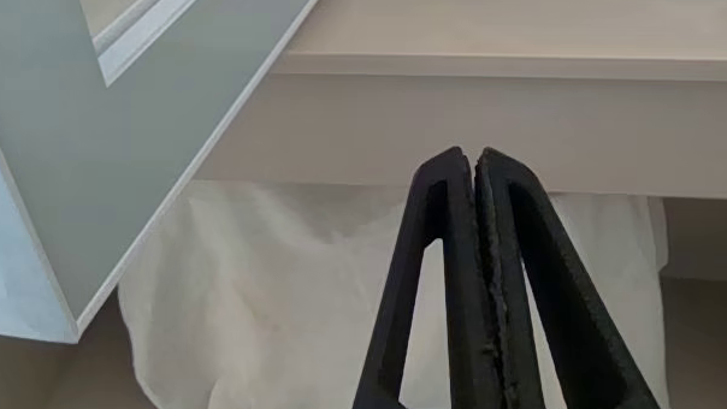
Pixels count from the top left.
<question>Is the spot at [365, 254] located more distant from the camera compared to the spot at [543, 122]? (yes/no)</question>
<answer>Yes.</answer>
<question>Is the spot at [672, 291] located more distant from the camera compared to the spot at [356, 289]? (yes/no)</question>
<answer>Yes.</answer>
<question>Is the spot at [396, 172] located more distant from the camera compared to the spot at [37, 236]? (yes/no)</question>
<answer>Yes.</answer>
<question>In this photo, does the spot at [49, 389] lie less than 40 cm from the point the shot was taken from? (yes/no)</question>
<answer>No.</answer>
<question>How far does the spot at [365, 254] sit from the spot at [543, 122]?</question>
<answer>About 26.9 cm, straight-line.</answer>
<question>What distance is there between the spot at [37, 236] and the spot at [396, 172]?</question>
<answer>Around 31.3 cm, point to point.</answer>
